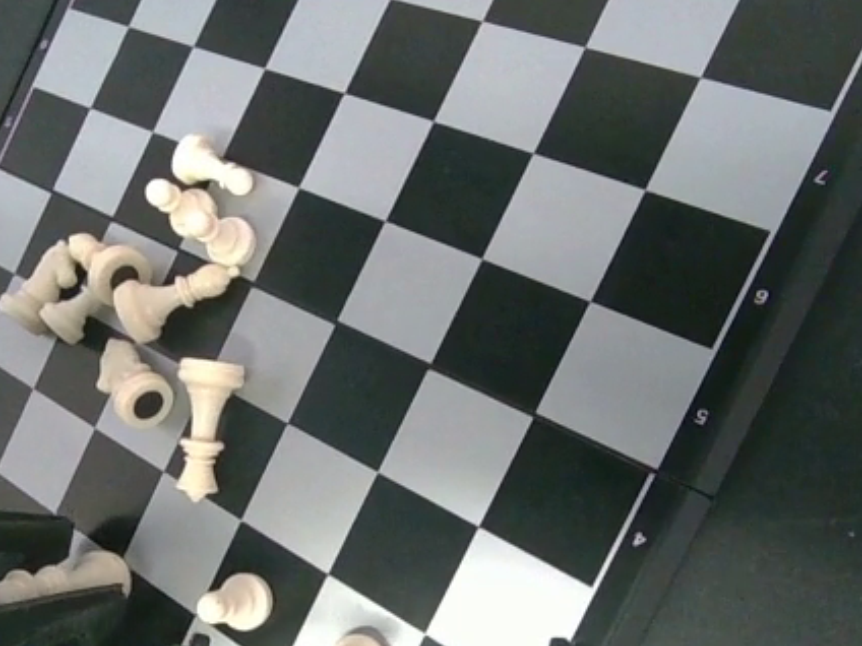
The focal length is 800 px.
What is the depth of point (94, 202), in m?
0.273
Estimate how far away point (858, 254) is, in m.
0.195
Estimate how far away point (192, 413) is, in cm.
24.4
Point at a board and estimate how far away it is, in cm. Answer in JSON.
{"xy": [564, 159], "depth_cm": 21.1}
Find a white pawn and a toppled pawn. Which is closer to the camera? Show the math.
White pawn: at (238, 606), depth ~ 21.9 cm
Toppled pawn: at (53, 275), depth ~ 26.5 cm
Comparison: 21.9 < 26.5
Closer to the camera: white pawn
